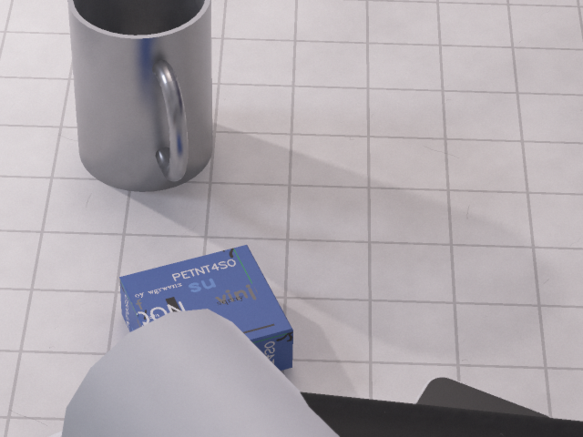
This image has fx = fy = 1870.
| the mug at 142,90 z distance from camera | 1029 millimeters |
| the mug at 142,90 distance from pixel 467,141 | 210 millimeters |
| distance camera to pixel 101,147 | 1066 millimeters |
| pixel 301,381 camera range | 973 millimeters |
